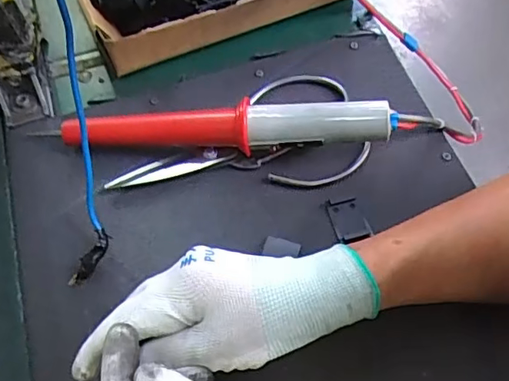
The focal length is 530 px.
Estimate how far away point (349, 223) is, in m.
0.39
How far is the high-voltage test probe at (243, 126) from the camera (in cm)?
40.9
